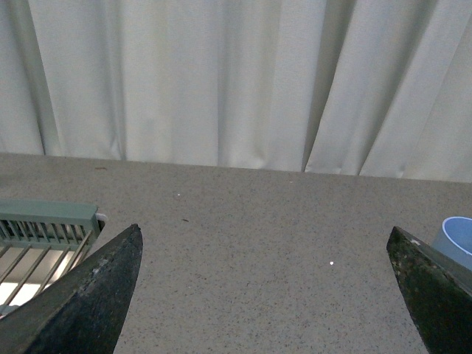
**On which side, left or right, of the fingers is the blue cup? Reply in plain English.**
For the blue cup, it's right.

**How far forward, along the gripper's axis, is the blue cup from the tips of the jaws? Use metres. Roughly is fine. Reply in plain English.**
0.24 m more.

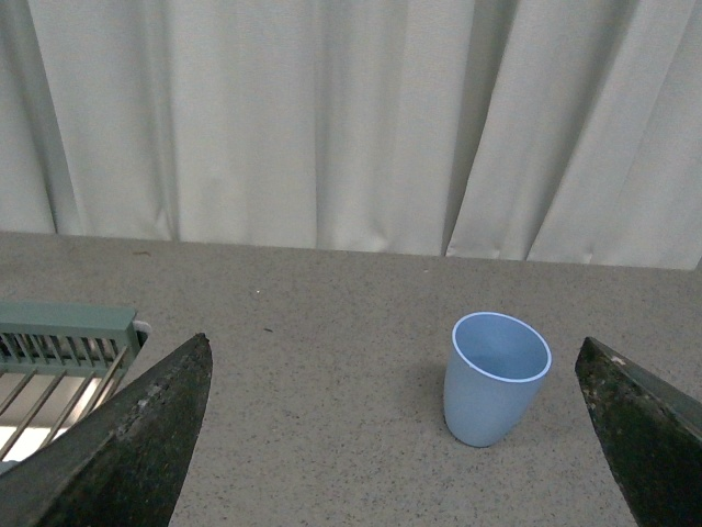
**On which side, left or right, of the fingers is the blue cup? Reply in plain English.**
For the blue cup, it's right.

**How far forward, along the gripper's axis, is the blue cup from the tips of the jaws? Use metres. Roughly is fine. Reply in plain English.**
0.17 m more.

